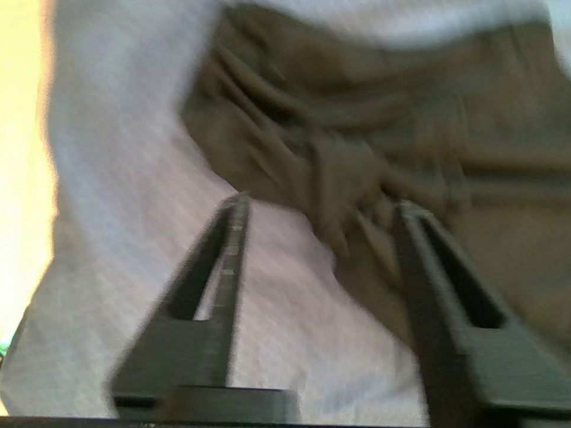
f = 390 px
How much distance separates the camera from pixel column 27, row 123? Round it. 32 inches
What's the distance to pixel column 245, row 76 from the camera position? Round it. 8 inches
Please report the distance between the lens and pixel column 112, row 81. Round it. 9 inches
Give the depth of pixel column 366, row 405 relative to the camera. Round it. 10 inches
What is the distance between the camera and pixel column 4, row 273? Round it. 31 inches
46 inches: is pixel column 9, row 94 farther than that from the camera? No
